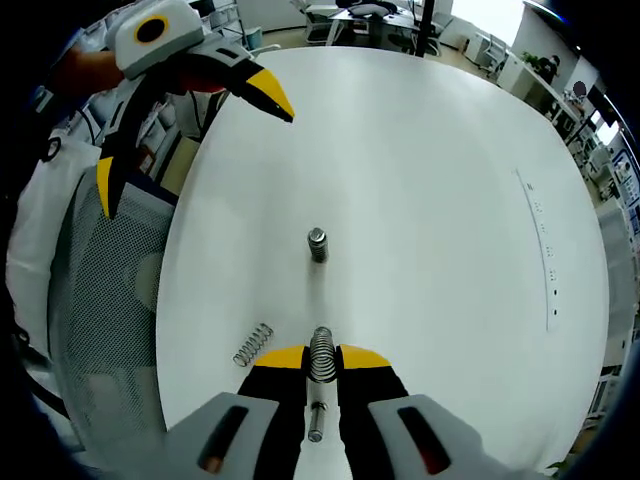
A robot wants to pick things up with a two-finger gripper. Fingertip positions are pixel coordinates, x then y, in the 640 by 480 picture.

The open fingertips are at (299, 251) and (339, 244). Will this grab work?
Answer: Yes

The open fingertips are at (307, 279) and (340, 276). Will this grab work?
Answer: No

